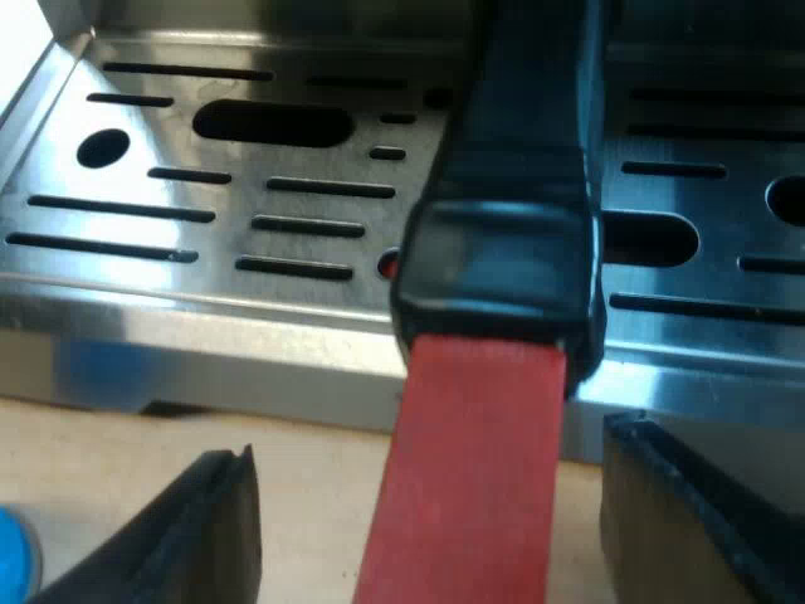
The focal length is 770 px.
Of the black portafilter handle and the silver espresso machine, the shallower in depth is the black portafilter handle.
